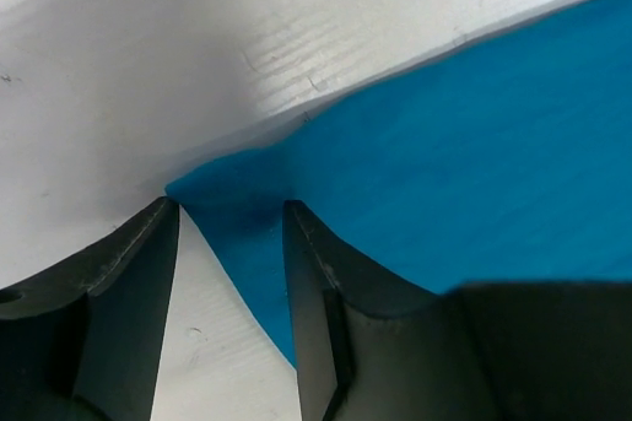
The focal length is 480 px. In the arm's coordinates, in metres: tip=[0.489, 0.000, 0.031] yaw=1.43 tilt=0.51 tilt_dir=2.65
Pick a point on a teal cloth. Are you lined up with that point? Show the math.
Teal cloth: at (491, 163)
Going straight down, the gripper lands at: (227, 200)
Gap right in the picture ≈ 0.091 m
Gap up in the picture ≈ 0.007 m
Picture right, in the arm's axes = (cos(yaw), sin(yaw)) = (cos(1.43), sin(1.43)) = (0.140, 0.990)
Picture up, in the arm's axes = (-sin(yaw), cos(yaw)) = (-0.990, 0.140)
Move = gap right · picture right + gap up · picture up = 0.091 · (0.140, 0.990) + 0.007 · (-0.990, 0.140) = (0.006, 0.091) m
Target = tip + move = (0.489, 0.000) + (0.006, 0.091) = (0.495, 0.091) m
Length of the move = √(0.006² + 0.091²) = 0.091 m
Lined up (within 0.02 m)? 0.091 ≥ 0.02, so no
